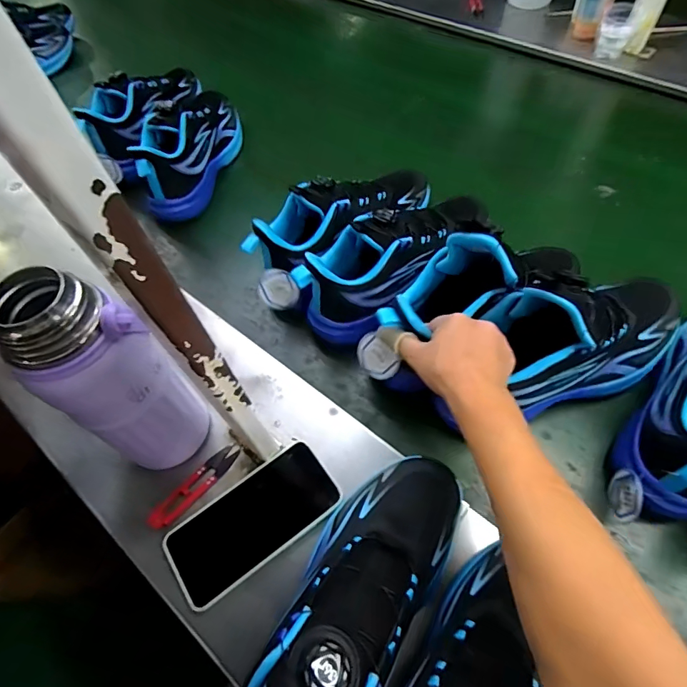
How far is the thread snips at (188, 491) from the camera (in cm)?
43.3
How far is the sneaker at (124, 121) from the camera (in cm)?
71.5
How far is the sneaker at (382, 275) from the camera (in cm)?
52.2
